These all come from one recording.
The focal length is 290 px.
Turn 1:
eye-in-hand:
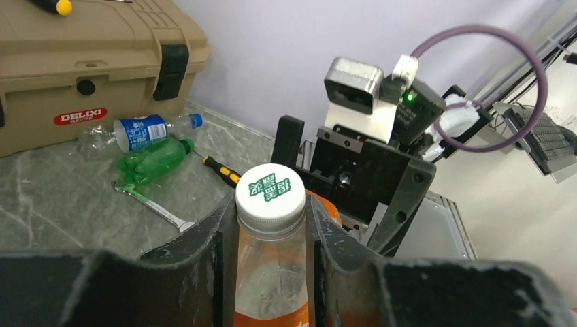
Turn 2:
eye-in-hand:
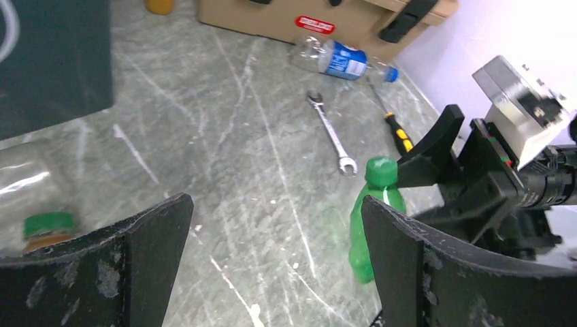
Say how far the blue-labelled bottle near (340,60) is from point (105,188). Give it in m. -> 0.433 m
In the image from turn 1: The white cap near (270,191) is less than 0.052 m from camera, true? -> no
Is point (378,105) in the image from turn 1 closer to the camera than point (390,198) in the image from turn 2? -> yes
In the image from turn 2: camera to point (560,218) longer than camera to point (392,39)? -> no
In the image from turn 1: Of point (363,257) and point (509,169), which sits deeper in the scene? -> point (509,169)
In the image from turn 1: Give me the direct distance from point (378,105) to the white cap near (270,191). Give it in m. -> 0.154 m
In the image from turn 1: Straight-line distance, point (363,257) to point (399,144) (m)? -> 0.253 m
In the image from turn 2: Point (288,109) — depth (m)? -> 0.513 m
